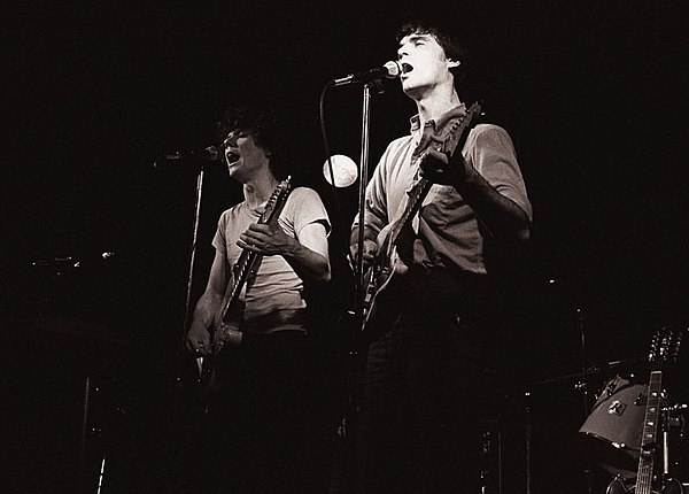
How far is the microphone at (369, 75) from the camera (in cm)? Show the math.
Edges: (335, 86), (405, 63)
Physical size parallel to the image plane ≈ 21.6 cm
Apparent size = √((405 - 335)² + (86 - 63)²) = 74 px
Focal length ≈ 850 px
Depth = focal length × physical size / apparent size = 850 × 21.6 / 74 = 248.1 cm
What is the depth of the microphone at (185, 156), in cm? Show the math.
Edges: (153, 164), (222, 153)
Physical size parallel to the image plane ≈ 26.7 cm
Apparent size = √((222 - 153)² + (164 - 153)²) = 70 px
Depth = focal length × physical size / apparent size = 850 × 26.7 / 70 = 324.2 cm
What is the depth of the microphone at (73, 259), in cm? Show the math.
Edges: (31, 266), (115, 255)
Physical size parallel to the image plane ≈ 30.8 cm
Apparent size = √((115 - 31)² + (266 - 255)²) = 85 px
Depth = focal length × physical size / apparent size = 850 × 30.8 / 85 = 308.0 cm
